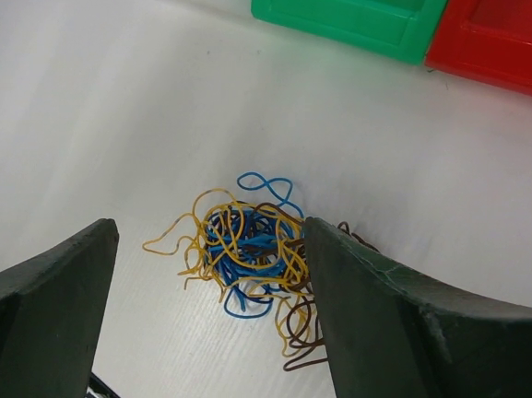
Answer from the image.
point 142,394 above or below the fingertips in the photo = Below
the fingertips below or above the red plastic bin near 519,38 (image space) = Below
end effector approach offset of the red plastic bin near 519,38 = 10.4 cm
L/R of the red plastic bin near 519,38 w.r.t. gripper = Right
